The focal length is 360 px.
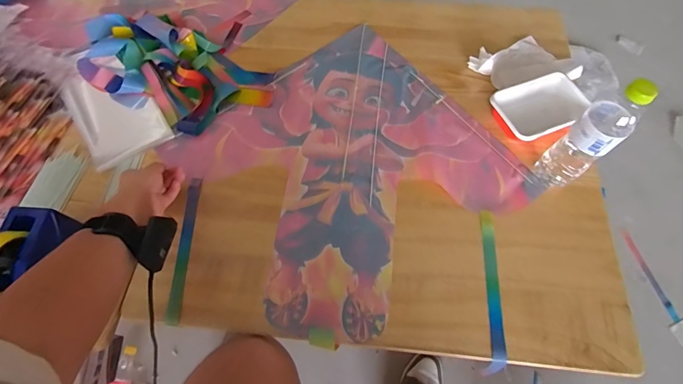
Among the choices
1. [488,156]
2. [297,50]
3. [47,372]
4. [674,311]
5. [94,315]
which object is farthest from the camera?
[674,311]

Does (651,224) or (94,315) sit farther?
(651,224)

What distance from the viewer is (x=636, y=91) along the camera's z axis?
456mm

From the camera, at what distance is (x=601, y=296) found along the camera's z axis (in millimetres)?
566

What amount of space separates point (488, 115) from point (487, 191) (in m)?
0.17

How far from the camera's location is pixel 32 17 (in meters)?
0.80

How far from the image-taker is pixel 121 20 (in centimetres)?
79.5

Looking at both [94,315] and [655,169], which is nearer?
[94,315]

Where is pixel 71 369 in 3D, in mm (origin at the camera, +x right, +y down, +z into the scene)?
(-268, 176, 361)

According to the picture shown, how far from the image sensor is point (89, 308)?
39.1cm

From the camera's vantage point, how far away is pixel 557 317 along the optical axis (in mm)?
551

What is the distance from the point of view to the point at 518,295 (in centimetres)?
56.8

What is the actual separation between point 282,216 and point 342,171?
135 millimetres

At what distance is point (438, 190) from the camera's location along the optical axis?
0.64 m

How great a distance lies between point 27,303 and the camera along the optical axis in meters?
0.36

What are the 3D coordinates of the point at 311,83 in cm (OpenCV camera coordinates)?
(-6.2, -22.6, 75.4)

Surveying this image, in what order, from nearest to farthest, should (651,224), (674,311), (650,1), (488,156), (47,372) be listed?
(47,372)
(488,156)
(674,311)
(651,224)
(650,1)

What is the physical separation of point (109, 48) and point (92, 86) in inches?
3.48

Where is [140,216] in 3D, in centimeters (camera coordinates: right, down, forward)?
(-27.4, 3.4, 49.6)

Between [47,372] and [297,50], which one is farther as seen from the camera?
[297,50]

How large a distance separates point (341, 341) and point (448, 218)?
0.873ft

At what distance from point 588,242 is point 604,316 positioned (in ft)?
0.38

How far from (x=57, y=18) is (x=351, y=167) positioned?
2.548ft
